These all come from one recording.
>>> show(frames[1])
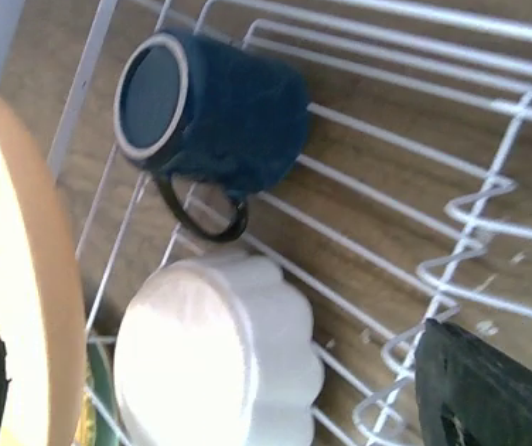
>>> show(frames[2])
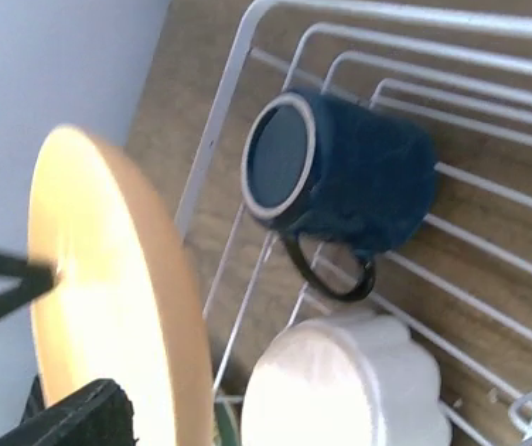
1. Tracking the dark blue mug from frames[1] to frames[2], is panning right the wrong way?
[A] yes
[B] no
[B]
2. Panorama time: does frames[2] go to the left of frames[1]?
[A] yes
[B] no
[A]
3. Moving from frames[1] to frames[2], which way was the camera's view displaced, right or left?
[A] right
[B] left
[B]
